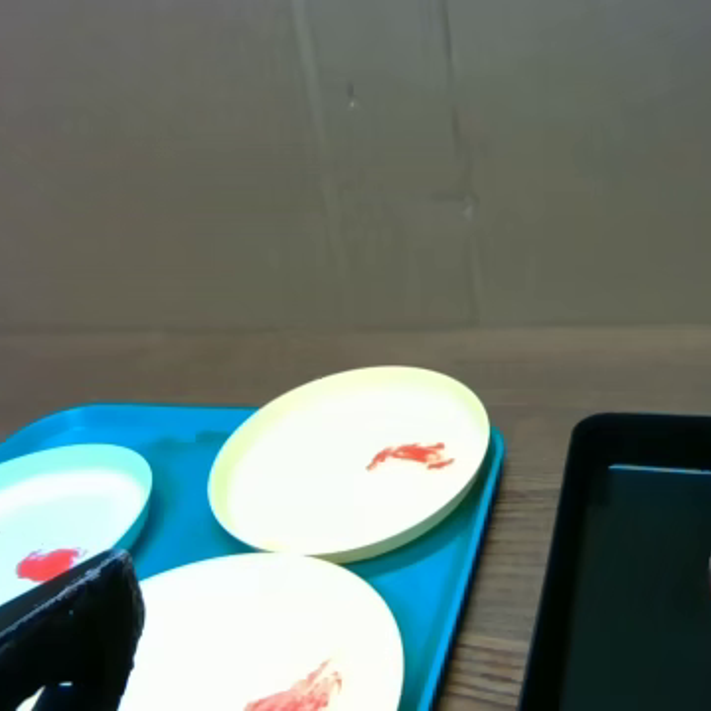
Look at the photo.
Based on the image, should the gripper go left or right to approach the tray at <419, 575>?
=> left
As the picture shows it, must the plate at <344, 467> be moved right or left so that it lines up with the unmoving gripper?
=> right
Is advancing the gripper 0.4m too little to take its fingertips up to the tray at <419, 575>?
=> no
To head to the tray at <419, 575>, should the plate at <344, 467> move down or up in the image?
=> down
